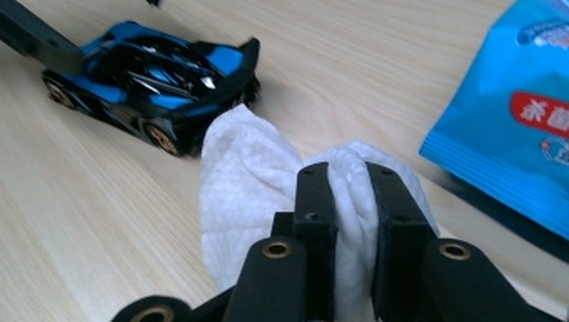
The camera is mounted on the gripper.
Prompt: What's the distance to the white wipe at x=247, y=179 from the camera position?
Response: roughly 111mm

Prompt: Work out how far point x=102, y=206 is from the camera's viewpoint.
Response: roughly 179mm

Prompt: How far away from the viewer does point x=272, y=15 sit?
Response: roughly 276mm

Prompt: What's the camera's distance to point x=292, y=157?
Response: roughly 114mm

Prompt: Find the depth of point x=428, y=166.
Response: roughly 164mm

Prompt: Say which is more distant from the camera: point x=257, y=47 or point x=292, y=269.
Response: point x=257, y=47

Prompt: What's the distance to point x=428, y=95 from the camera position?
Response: roughly 194mm

